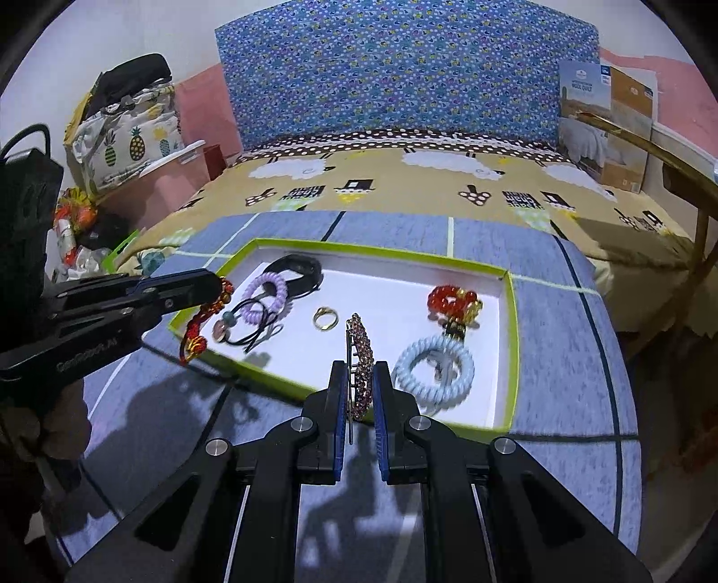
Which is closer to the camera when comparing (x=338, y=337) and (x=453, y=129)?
(x=338, y=337)

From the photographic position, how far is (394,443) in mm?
73

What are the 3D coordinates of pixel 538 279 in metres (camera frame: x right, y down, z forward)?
(0.194, -0.023, 0.249)

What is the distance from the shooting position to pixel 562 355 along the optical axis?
0.590ft

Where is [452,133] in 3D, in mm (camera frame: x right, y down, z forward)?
(441, -778, 1060)

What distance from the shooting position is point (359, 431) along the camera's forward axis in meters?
0.166

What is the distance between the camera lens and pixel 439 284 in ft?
0.837

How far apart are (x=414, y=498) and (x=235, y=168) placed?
1.244 m

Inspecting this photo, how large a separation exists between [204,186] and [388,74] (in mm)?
943

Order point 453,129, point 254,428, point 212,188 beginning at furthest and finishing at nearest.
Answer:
point 453,129 > point 212,188 > point 254,428

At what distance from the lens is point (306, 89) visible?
103.1 centimetres

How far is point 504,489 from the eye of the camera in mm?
50

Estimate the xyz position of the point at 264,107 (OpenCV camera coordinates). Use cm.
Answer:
(-47.4, -99.8, 110.9)

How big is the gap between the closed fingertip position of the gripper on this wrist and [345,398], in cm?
3.2

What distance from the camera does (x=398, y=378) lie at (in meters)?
0.181

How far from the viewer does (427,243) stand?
0.313m

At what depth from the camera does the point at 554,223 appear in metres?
0.462

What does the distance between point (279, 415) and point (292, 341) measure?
0.220 feet

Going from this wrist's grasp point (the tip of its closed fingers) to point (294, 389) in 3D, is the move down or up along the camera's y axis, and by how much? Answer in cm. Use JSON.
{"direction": "down", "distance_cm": 1.9}

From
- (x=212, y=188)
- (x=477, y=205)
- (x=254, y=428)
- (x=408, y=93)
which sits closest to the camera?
(x=254, y=428)

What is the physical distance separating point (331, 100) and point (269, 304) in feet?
4.100

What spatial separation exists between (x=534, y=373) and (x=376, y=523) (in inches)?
6.06

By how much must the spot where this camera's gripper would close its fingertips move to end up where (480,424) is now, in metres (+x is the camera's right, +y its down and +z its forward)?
(0.081, 0.046, 0.028)

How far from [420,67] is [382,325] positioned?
1.273m

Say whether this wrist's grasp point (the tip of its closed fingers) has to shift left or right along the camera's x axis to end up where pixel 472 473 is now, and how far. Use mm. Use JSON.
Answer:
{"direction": "right", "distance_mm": 32}

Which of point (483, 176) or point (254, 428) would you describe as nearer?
point (254, 428)

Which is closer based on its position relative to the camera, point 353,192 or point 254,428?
point 254,428
